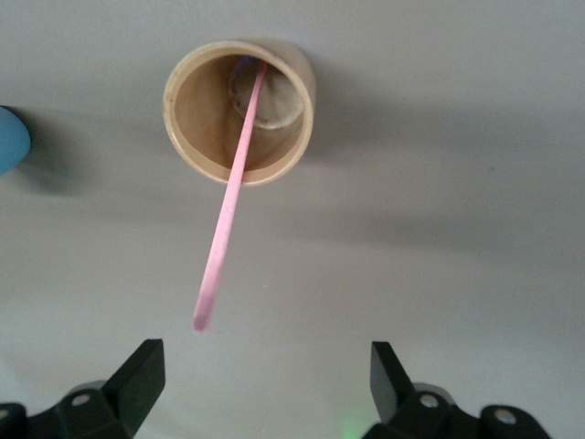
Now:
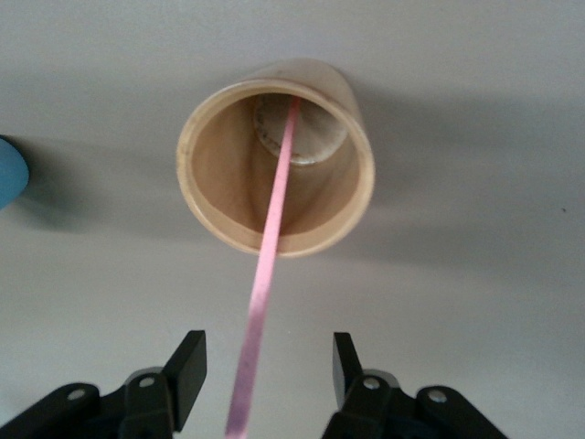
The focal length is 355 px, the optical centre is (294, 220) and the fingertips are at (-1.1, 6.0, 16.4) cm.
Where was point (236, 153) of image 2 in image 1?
[213, 113]
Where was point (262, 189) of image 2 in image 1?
[234, 142]
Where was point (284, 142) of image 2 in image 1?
[251, 101]
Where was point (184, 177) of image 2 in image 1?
[168, 120]
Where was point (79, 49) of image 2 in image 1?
[75, 30]
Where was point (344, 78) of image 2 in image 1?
[303, 54]
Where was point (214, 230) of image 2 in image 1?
[192, 164]
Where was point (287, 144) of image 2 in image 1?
[253, 103]
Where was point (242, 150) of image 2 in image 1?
[218, 112]
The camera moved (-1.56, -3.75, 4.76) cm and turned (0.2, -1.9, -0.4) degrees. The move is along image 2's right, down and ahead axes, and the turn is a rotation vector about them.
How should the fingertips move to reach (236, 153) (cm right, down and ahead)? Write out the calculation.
Same point in image 1: (213, 113)
Lens distortion: small
With the camera's turn undone = (213, 113) rotated by (-0.2, 1.9, 0.4) degrees = (226, 115)
Shift in y = 115 − 153 = -38 px
Pixels from centre = 115 − 220 = -105 px
Depth = (focal length × move down − pixels from centre × move ahead) ÷ shift = (355 × (-3.75) − (-105) × 4.76) ÷ (-38) = (-1331.25 − (-499.8)) ÷ (-38) = -831.45 ÷ (-38) = 21.9 cm
Right of the camera = (x − centre x) × depth ÷ focal length = (236 − 294) × 21.9 ÷ 355 = -3.6 cm
Down from the camera = (y − centre y) × depth ÷ focal length = (153 − 220) × 21.9 ÷ 355 = -4.1 cm
Offset = (right, down, depth) − fingertips = (-3.6, -4.1, 21.9) − (-1.1, 6.0, 16.4) = (-2.5, -10.1, 5.5) cm
Between the fingers? no
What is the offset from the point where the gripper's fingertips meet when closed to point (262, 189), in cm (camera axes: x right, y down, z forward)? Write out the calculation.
Same point in image 1: (234, 142)
Lens distortion: small
With the camera's turn undone = (234, 142) rotated by (-0.2, 1.9, 0.4) degrees = (247, 143)
Shift in y = 143 − 189 = -46 px
Pixels from centre = 143 − 220 = -77 px
Depth = (focal length × move down − pixels from centre × move ahead) ÷ shift = (355 × (-3.75) − (-77) × 4.76) ÷ (-46) = (-1331.25 − (-366.52)) ÷ (-46) = -964.73 ÷ (-46) = 21.0 cm
Right of the camera = (x − centre x) × depth ÷ focal length = (262 − 294) × 21.0 ÷ 355 = -1.9 cm
Down from the camera = (y − centre y) × depth ÷ focal length = (189 − 220) × 21.0 ÷ 355 = -1.8 cm
Offset = (right, down, depth) − fingertips = (-1.9, -1.8, 21.0) − (-1.1, 6.0, 16.4) = (-0.8, -7.8, 4.6) cm
Between the fingers? no
